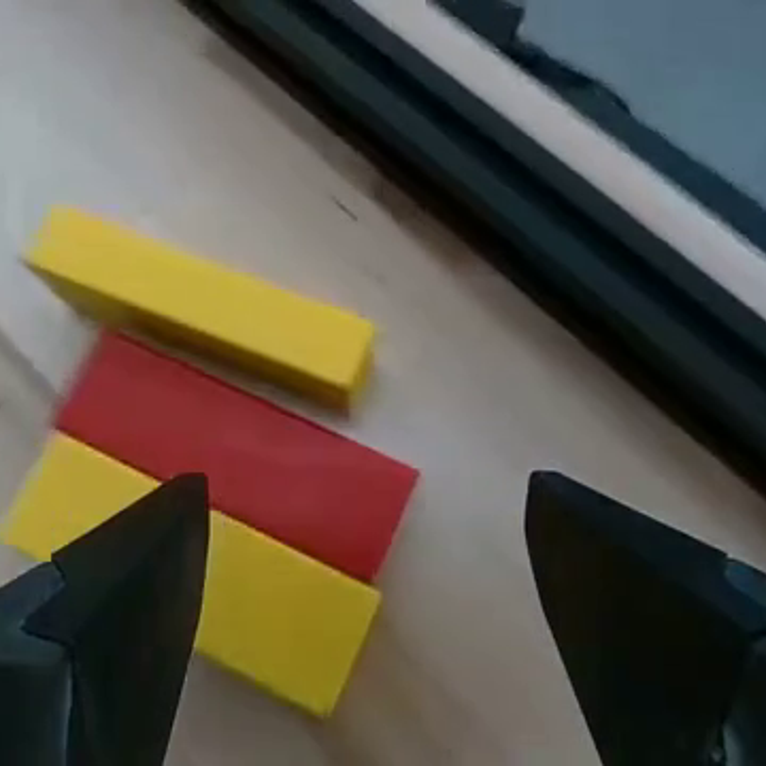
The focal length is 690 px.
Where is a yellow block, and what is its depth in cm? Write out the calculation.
Pixel: (122, 275)
Opposite edges: (35, 245), (367, 369)
Size in the image = √((367 - 35)² + (369 - 245)²) = 354 px
Real size ≈ 7.5 cm
Distance = focal length · real size / size in the image = 690 · 7.5 / 354 = 14.6 cm
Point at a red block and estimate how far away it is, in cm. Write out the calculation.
Pixel: (305, 486)
Opposite edges: (83, 373), (395, 529)
Size in the image = √((395 - 83)² + (529 - 373)²) = 349 px
Real size ≈ 7.4 cm
Distance = focal length · real size / size in the image = 690 · 7.4 / 349 = 14.6 cm
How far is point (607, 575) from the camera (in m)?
0.082
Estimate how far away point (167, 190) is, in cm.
17.6
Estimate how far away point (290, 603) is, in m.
0.132
